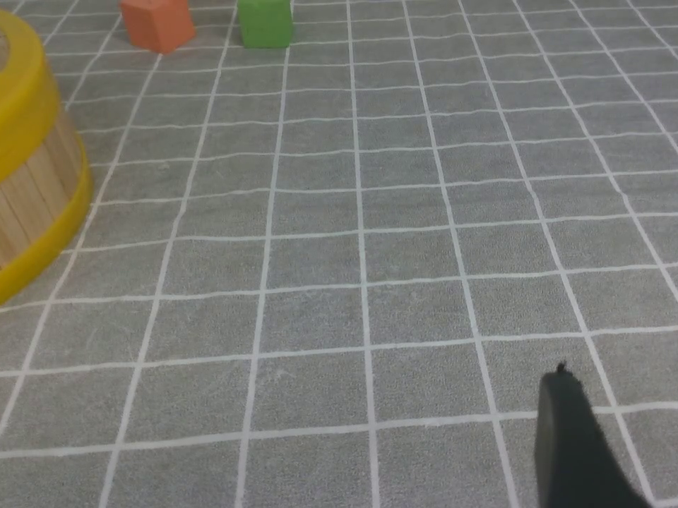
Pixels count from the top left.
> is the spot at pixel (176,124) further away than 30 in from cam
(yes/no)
No
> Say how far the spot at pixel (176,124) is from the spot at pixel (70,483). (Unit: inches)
approx 10.1 in
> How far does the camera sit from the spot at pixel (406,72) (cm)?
About 46.8 cm.
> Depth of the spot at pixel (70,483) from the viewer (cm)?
The depth is 24.2 cm.
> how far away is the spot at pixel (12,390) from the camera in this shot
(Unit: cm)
It's 27.7 cm away.
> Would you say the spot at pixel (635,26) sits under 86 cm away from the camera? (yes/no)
Yes
